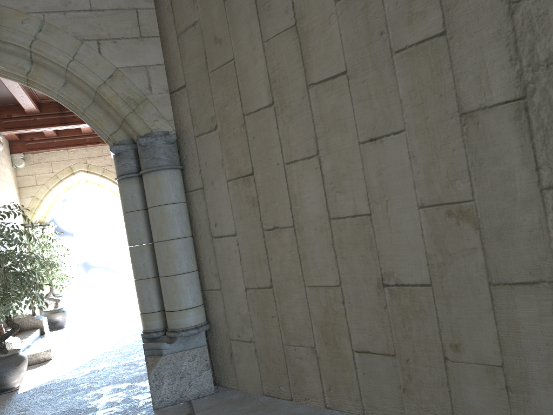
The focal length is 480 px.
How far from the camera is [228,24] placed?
279cm

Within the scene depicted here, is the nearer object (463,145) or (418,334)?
(463,145)

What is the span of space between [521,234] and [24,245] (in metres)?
3.90

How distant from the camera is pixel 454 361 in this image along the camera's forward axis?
206 cm

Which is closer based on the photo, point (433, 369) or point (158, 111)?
point (433, 369)

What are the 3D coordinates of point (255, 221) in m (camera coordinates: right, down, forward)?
(-0.13, -0.05, 2.84)

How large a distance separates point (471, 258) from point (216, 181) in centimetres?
167

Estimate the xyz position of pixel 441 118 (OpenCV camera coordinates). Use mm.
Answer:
(678, -459, 1967)

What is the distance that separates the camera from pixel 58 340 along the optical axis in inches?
223

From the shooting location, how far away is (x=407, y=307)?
2.19 meters

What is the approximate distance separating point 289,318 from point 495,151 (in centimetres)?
143

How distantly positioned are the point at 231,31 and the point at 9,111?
5.25 m

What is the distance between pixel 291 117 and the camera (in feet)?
8.32

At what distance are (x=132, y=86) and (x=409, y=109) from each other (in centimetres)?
188

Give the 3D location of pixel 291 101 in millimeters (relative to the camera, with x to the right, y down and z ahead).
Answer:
(78, -678, 2526)

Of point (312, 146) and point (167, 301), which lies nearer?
point (312, 146)

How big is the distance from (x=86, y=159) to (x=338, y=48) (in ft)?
23.6

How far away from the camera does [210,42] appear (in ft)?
9.58

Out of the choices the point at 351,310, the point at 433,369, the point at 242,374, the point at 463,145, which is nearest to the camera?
the point at 463,145

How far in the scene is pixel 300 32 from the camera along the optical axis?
2426mm

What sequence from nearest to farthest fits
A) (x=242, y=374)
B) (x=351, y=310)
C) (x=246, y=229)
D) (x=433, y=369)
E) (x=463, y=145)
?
1. (x=463, y=145)
2. (x=433, y=369)
3. (x=351, y=310)
4. (x=246, y=229)
5. (x=242, y=374)

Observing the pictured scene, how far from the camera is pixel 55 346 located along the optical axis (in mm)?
5432

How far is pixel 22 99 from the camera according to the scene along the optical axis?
614 cm
